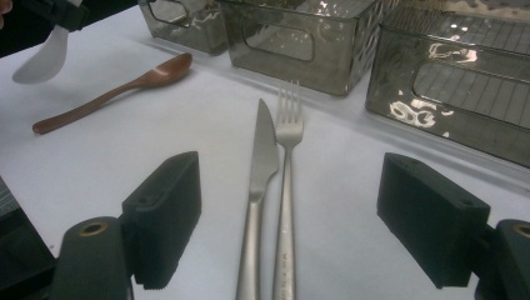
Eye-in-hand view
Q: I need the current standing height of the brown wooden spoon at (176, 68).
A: 1.7 centimeters
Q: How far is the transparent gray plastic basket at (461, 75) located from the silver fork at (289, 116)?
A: 17.6 centimeters
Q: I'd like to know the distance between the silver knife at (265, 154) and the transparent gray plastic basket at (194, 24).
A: 21.5 centimeters
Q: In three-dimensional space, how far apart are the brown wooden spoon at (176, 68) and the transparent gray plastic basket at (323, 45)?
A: 17.1 centimeters
